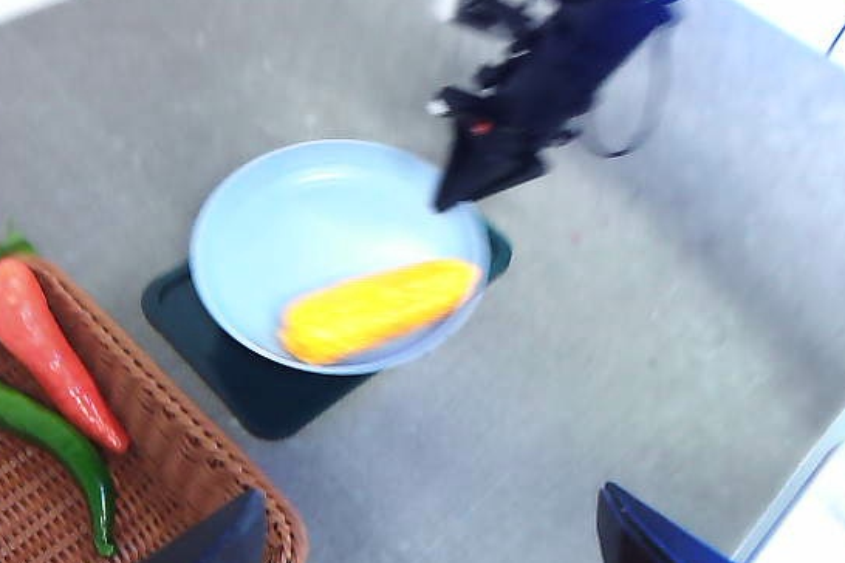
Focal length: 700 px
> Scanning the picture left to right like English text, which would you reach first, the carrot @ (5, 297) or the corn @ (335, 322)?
The carrot
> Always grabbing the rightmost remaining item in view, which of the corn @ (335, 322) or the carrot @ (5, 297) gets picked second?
The carrot
